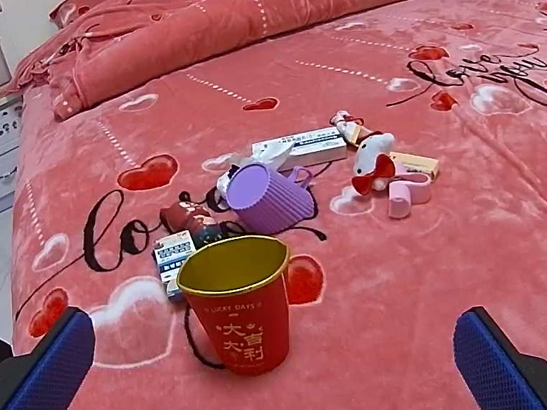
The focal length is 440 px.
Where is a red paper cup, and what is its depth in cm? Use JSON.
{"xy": [240, 305], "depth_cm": 25.7}
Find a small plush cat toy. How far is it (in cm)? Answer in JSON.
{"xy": [375, 162], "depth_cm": 43.8}
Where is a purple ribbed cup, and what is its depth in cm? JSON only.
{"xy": [271, 196], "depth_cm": 41.6}
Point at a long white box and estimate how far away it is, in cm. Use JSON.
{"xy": [307, 146], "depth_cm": 52.8}
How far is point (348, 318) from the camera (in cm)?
32.0
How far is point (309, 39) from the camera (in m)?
1.042
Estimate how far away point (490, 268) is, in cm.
33.2
